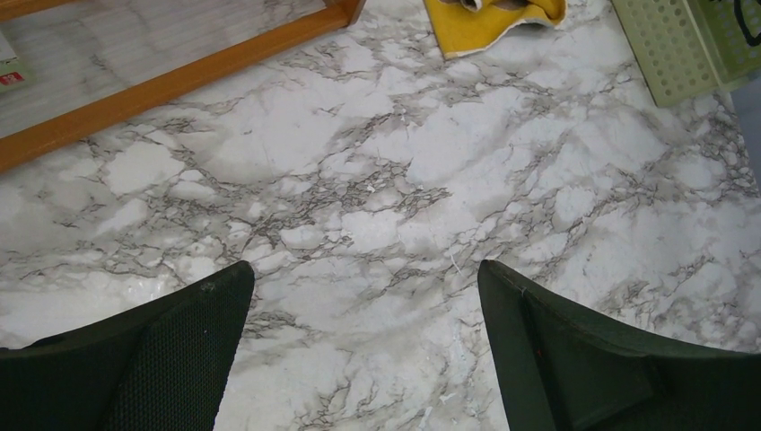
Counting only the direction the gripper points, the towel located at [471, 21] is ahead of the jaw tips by 38.8 cm.
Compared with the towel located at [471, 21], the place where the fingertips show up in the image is lower.
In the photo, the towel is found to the right of the gripper.
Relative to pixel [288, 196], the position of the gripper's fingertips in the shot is lower.
